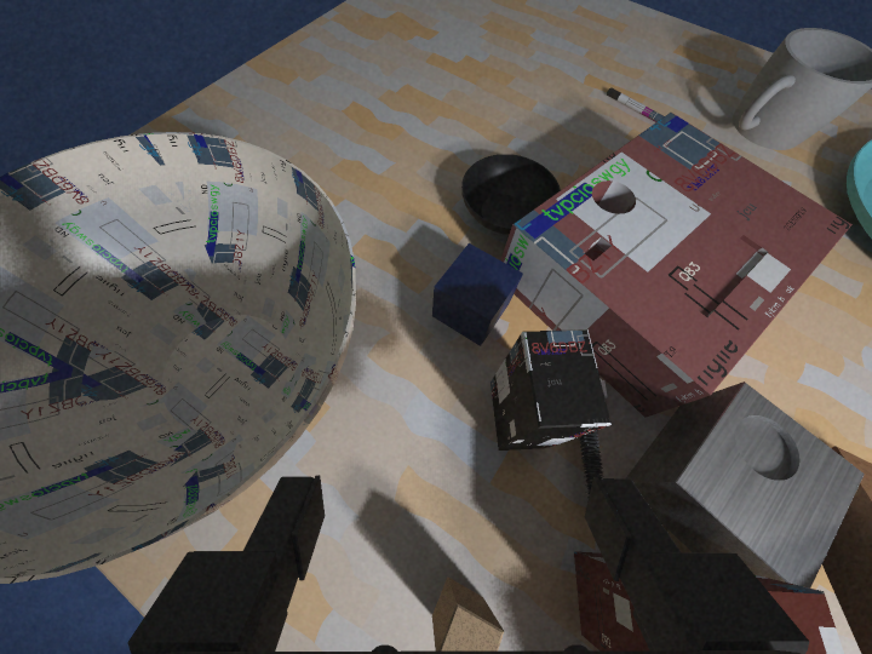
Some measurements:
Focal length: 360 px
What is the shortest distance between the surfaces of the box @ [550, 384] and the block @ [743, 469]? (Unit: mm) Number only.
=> 50
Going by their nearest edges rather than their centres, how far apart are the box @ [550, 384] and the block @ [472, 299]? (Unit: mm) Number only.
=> 28
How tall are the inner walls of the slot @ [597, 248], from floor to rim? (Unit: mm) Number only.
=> 9
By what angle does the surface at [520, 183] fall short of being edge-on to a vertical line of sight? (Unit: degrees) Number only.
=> 45
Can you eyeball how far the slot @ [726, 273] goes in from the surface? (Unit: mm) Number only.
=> 3
